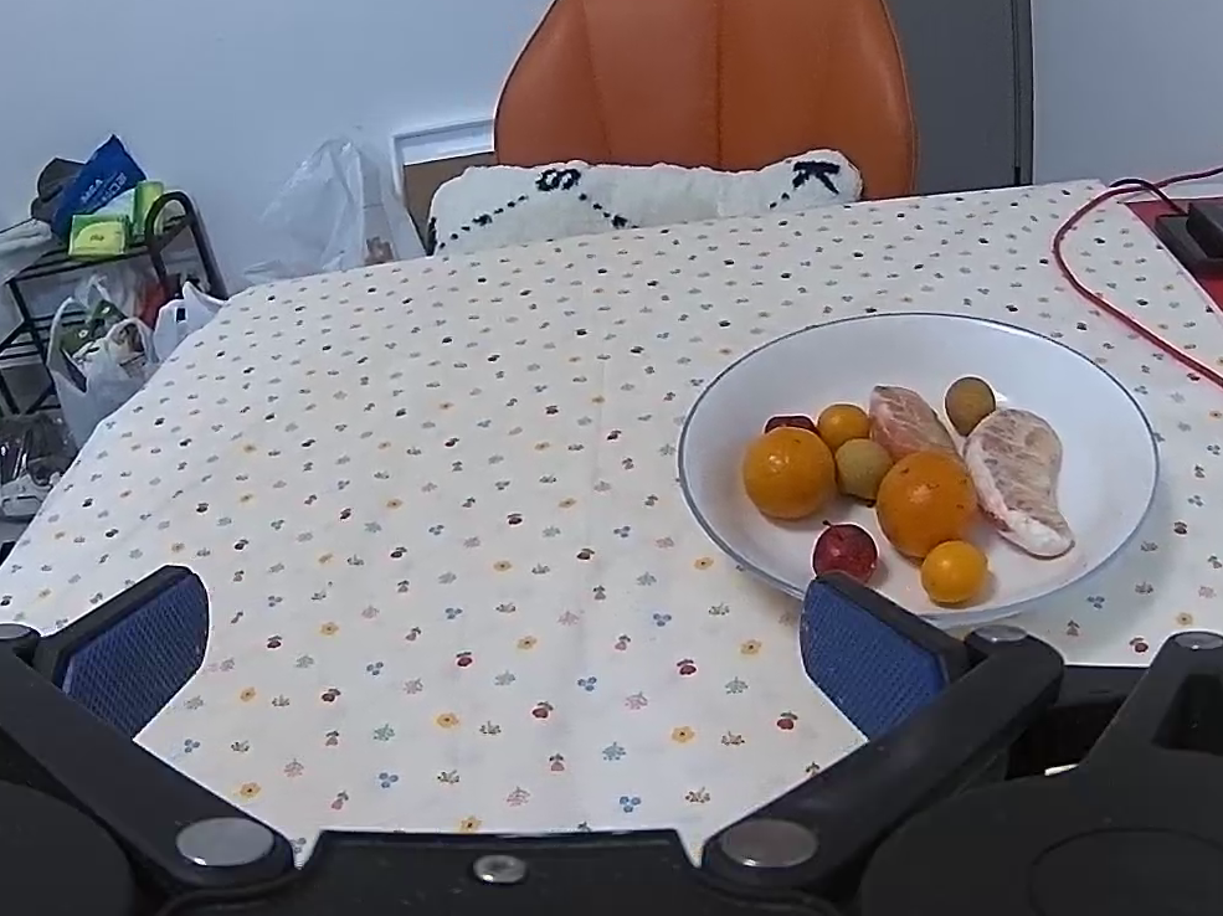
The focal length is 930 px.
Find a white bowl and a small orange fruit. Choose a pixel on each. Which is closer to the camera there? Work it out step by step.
White bowl: at (821, 366), depth ≈ 43.3 cm
Small orange fruit: at (786, 467), depth ≈ 36.4 cm
Depths: 36.4 < 43.3
Closer to the camera: small orange fruit
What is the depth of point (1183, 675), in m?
0.068
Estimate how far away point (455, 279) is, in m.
0.680
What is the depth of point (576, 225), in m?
0.935
